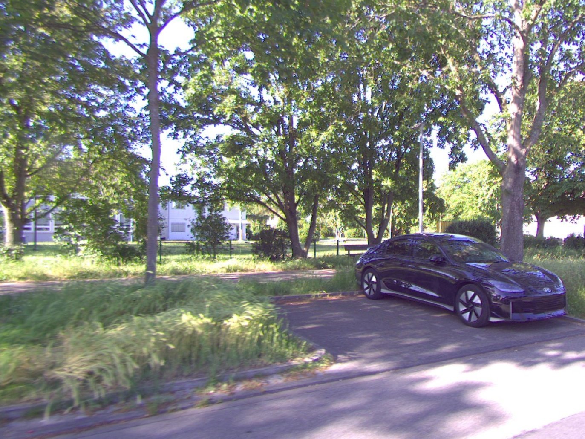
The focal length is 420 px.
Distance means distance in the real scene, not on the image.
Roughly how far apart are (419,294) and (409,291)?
0.27 meters

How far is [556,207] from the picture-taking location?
2695cm

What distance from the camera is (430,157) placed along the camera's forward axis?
15.4 meters

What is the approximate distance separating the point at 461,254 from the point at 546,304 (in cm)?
157

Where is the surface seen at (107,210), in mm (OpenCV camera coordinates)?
(-6089, -285, 14703)

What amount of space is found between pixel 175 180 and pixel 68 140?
3.90 m

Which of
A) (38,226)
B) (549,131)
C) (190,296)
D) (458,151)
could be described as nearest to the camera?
(190,296)

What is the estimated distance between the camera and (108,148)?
542 inches

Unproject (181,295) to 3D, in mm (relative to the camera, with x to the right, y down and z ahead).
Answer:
(-1654, 1112, 6553)

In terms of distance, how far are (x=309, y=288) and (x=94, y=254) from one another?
25.1 feet

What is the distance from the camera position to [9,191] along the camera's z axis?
45.1 feet

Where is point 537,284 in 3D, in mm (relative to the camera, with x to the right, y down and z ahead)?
(3991, 1024, 6446)

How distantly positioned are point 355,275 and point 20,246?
34.5 ft

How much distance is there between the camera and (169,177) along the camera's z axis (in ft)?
48.5

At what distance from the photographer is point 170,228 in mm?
64143

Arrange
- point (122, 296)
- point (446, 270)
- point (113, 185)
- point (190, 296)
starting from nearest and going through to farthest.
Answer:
point (122, 296) < point (190, 296) < point (446, 270) < point (113, 185)

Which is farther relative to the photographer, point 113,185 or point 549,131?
point 113,185

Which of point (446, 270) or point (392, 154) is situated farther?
point (392, 154)

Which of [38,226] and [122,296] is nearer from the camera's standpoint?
[122,296]

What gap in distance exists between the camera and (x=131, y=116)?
1405cm

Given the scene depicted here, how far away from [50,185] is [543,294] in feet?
49.9

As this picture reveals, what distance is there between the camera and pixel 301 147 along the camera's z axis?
14.1m

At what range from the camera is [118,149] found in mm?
13719
